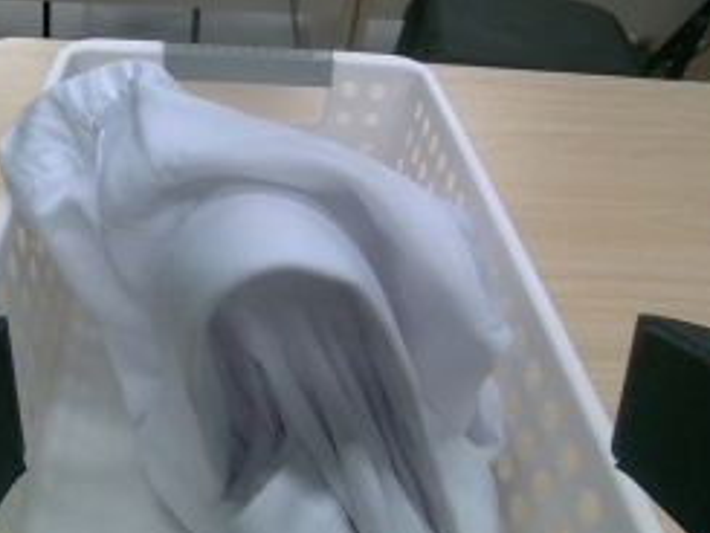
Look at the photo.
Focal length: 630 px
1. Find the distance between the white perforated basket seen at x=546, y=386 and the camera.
193 millimeters
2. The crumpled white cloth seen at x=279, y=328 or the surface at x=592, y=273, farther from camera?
the surface at x=592, y=273
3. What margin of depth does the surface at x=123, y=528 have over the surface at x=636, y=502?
35 millimeters
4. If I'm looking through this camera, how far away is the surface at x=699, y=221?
396 millimeters
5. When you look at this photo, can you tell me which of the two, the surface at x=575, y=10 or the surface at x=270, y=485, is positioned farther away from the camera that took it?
the surface at x=575, y=10
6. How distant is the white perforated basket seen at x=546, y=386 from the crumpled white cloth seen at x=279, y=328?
91 millimeters
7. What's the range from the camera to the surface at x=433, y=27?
1172 millimeters
